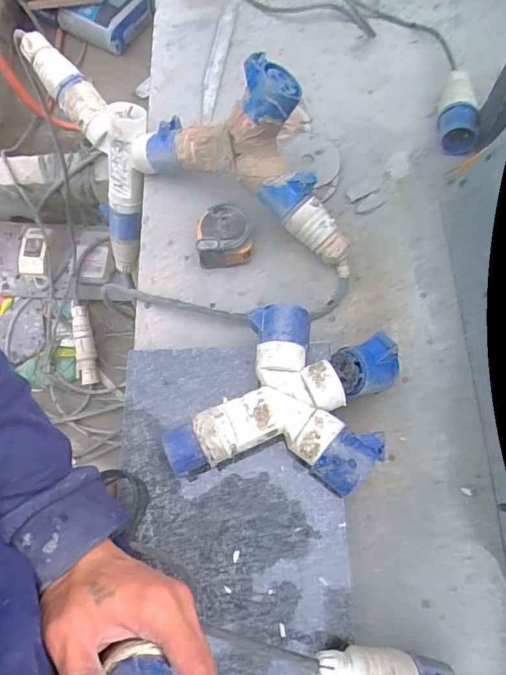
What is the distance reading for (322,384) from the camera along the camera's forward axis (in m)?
0.439

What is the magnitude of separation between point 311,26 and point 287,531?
670 mm

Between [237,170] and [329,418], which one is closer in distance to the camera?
[329,418]

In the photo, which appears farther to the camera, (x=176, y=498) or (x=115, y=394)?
(x=115, y=394)

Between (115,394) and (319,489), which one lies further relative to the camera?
(115,394)

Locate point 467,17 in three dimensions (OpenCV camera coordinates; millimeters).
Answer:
(312, -465, 692)

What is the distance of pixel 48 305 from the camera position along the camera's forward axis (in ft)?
4.337

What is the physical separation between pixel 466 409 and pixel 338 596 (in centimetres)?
22.8

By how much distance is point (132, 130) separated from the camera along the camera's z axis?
1.941 ft

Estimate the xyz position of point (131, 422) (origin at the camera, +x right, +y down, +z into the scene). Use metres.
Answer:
(-0.125, 0.087, 0.490)

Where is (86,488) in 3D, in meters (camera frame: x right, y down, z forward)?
(-0.117, 0.106, 0.335)

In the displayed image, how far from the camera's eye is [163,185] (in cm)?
62.5

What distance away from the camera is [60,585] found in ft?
0.912

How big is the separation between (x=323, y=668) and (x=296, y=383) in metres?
0.228

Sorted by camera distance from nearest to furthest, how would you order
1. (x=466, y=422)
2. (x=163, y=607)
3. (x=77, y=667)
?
(x=77, y=667) < (x=163, y=607) < (x=466, y=422)

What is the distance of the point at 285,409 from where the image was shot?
1.455 feet

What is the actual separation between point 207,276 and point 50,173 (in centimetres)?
91.1

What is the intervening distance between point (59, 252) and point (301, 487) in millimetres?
1100

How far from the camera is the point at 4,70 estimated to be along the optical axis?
1.315m

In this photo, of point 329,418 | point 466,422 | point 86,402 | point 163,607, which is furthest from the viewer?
point 86,402

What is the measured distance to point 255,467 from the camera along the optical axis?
46.4 centimetres

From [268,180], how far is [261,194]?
0.017 meters

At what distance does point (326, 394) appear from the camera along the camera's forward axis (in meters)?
0.437
